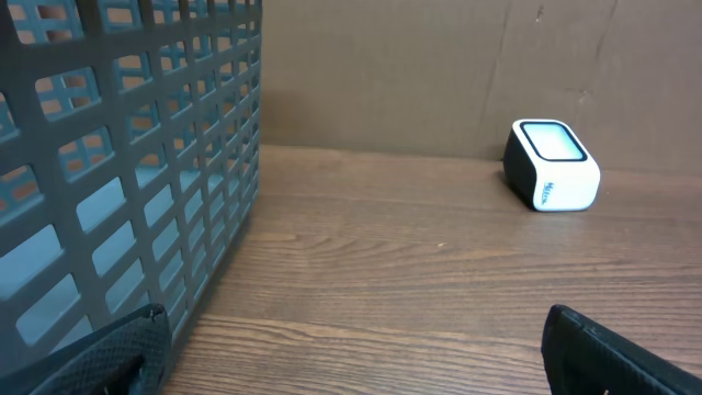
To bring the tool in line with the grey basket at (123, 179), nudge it left.
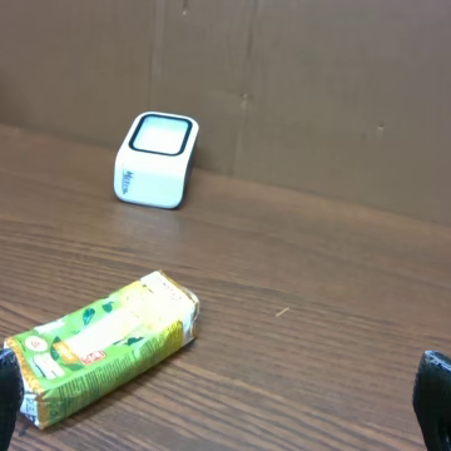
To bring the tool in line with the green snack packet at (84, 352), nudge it left.
